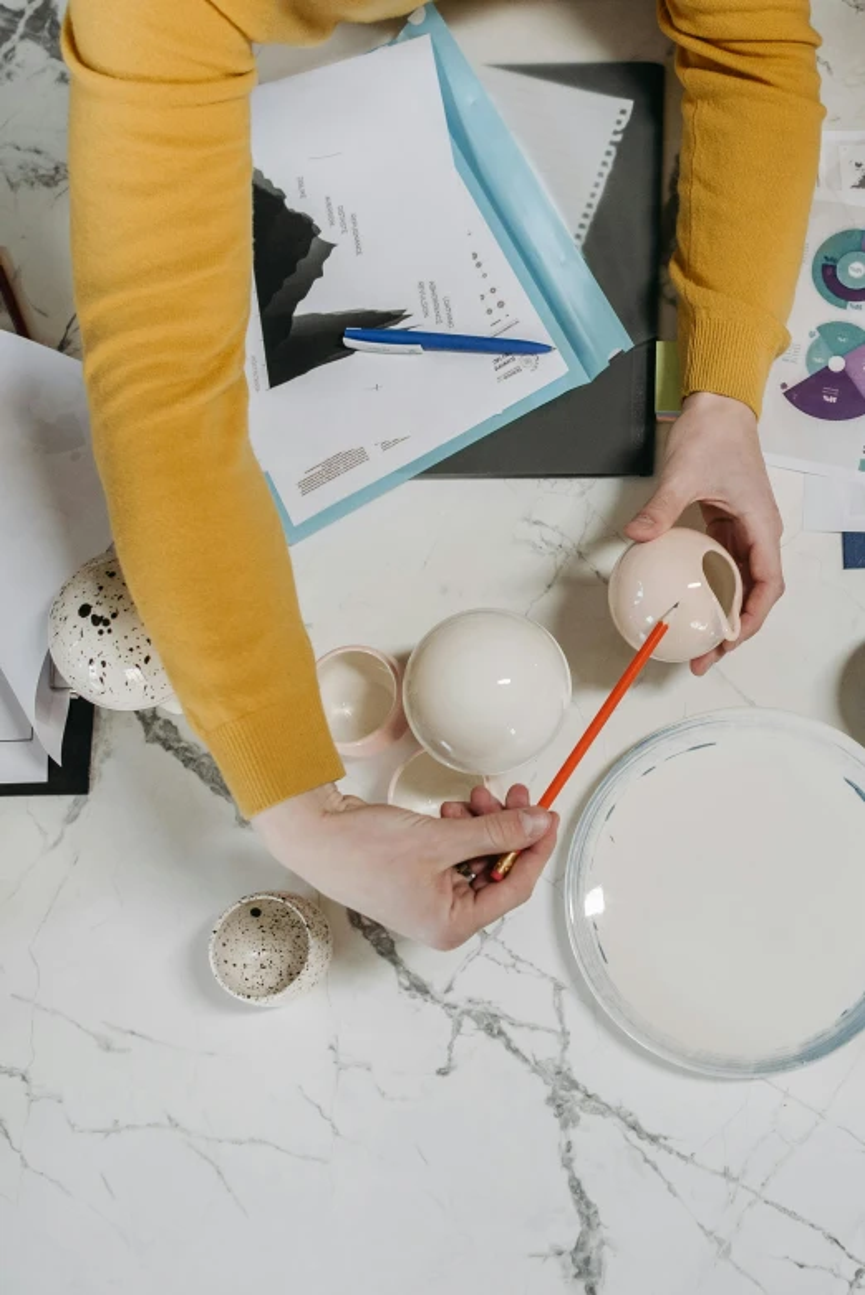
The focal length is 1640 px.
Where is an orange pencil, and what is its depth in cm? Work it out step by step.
Position in the image: (590, 736)
Opposite edges: (494, 878), (676, 603)
Size in pixels = sqrt((676 - 494)**2 + (878 - 603)**2) = 330 px
True size ~ 19.4 cm
Distance = focal length * true size / size in pixels = 1640 * 19.4 / 330 = 96.4 cm
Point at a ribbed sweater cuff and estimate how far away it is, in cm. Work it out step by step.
Position in the image: (275, 754)
Opposite edges: (221, 769), (332, 739)
Size in pixels = sqrt((332 - 221)**2 + (769 - 739)**2) = 115 px
True size ~ 6.6 cm
Distance = focal length * true size / size in pixels = 1640 * 6.6 / 115 = 94.1 cm
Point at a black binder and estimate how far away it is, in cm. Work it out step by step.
Position in the image: (632, 292)
Opposite edges: (569, 474), (648, 63)
Size in pixels = sqrt((648 - 569)**2 + (474 - 63)**2) = 419 px
True size ~ 27.1 cm
Distance = focal length * true size / size in pixels = 1640 * 27.1 / 419 = 106.1 cm
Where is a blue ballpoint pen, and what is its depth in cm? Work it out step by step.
Position in the image: (436, 343)
Opposite edges: (343, 338), (552, 348)
Size in pixels = sqrt((552 - 343)**2 + (348 - 338)**2) = 209 px
True size ~ 13.4 cm
Distance = focal length * true size / size in pixels = 1640 * 13.4 / 209 = 105.1 cm
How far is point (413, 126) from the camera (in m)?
1.078
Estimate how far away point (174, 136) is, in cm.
94.8
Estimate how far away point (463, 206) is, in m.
1.076
